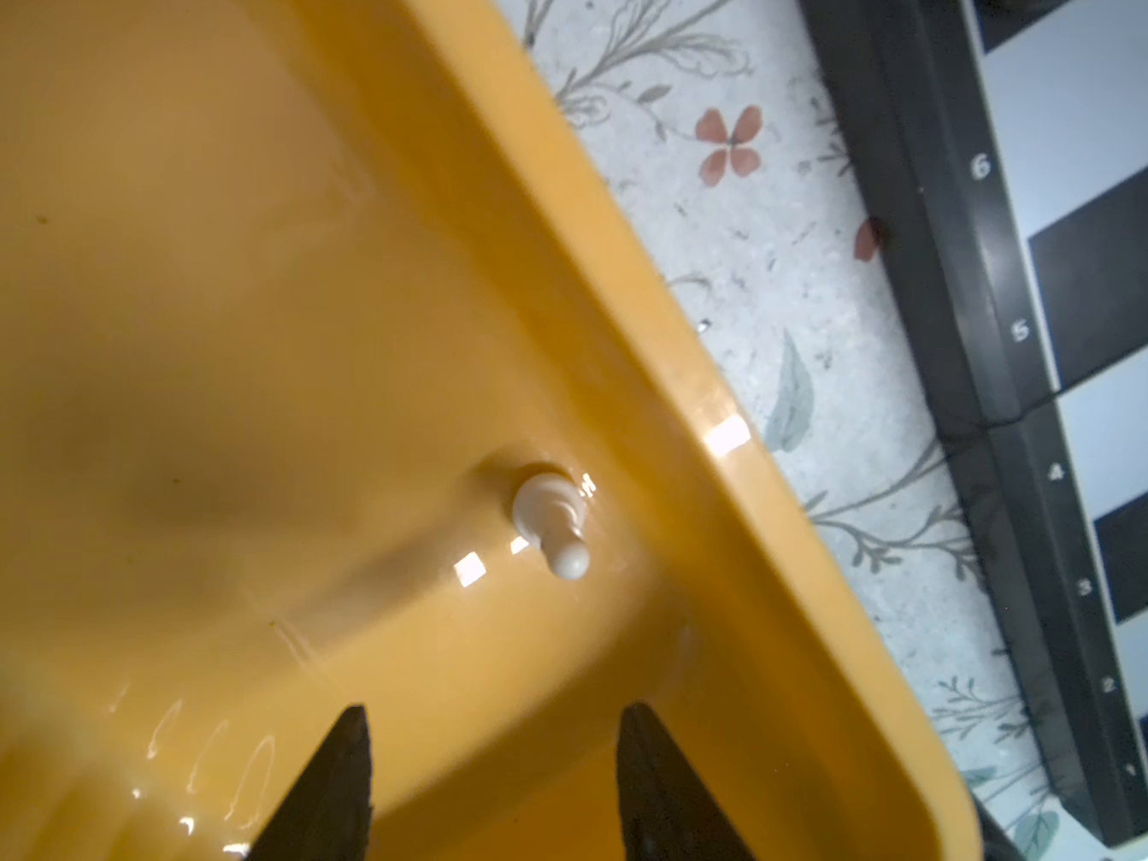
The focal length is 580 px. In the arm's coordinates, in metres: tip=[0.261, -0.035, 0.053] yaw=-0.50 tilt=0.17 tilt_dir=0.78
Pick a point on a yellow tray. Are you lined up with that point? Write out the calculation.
Yellow tray: at (159, 265)
Going straight down, the gripper lands at: (478, 593)
Gap right in the picture ≈ -0.058 m
Gap up in the picture ≈ 0.069 m
Picture right, in the arm's axes = (cos(yaw), sin(yaw)) = (cos(-0.50), sin(-0.50)) = (0.878, -0.479)
Picture up, in the arm's axes = (-sin(yaw), cos(yaw)) = (0.479, 0.878)
Move = gap right × picture right + gap up × picture up = -0.058 × (0.878, -0.479) + 0.069 × (0.479, 0.878) = (-0.018, 0.088) m
Goal = tip + move = (0.261, -0.035) + (-0.018, 0.088) = (0.243, 0.053) m
Distance to move = √((-0.018)² + 0.088²) = 0.090 m
Lined up (within 0.02 m)? 0.090 ≥ 0.02, so no
